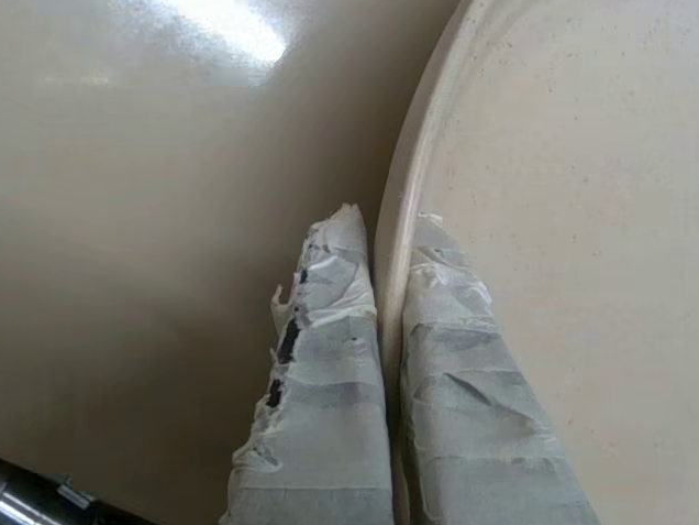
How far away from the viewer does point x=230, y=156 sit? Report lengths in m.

Point x=230, y=156 is at a depth of 0.154 meters.

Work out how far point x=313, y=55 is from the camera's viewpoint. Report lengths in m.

Seen from the camera, point x=313, y=55 lies at a depth of 0.157 meters.

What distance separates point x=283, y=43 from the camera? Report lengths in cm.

The estimated depth of point x=283, y=43 from the camera is 15.4 centimeters.

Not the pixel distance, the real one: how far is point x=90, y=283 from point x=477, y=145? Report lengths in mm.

The Euclidean distance from point x=90, y=283 to point x=477, y=145 measures 91 millimeters.

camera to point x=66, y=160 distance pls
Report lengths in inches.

Seen from the camera, point x=66, y=160 lies at a depth of 5.6 inches.

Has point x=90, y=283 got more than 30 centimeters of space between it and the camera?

No.

